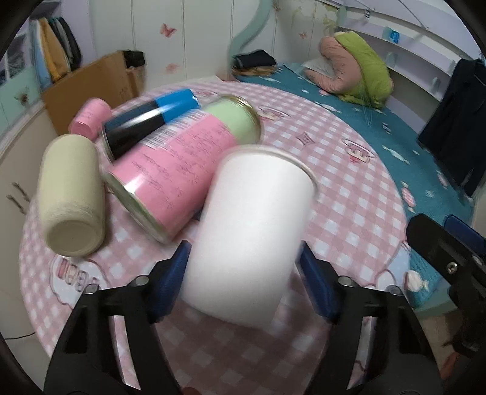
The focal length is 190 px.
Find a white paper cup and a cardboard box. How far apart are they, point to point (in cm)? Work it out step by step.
White paper cup: at (262, 194), depth ≈ 9.4 cm
Cardboard box: at (105, 80), depth ≈ 56.3 cm
Gap across the image ≈ 84.8 cm
Depth gap = 56.3 - 9.4 = 46.9 cm
Straight-line distance = sqrt(gap across the image^2 + depth gap^2) = sqrt(84.8^2 + 46.9^2) = 96.9 cm
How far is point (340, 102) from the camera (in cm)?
103.0
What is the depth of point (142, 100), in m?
0.324
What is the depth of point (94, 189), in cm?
12.0
